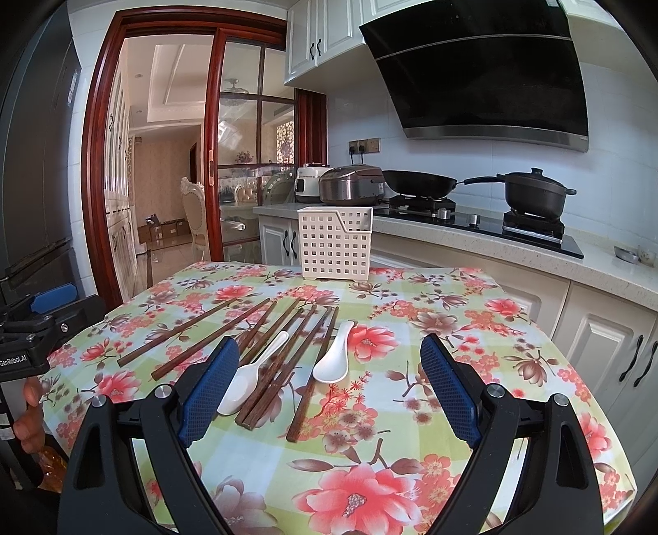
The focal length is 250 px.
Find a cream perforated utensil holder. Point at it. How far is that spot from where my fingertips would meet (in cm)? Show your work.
Where the fingertips would meet: pixel (332, 342), depth ≈ 12.9 cm
Cream perforated utensil holder: pixel (334, 243), depth ≈ 49.8 cm
Forward = object depth − fingertip depth = 49.8 − 12.9 = 36.9 cm
Right of the fingertips ≈ 0.6 cm
Down from the fingertips ≈ -9.3 cm
Distance = √(forward² + right² + down²) = √(36.9² + 0.6² + (-9.3)²) = 38.1 cm
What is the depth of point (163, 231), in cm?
476.7
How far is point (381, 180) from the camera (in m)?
1.229
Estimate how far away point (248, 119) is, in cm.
139.1
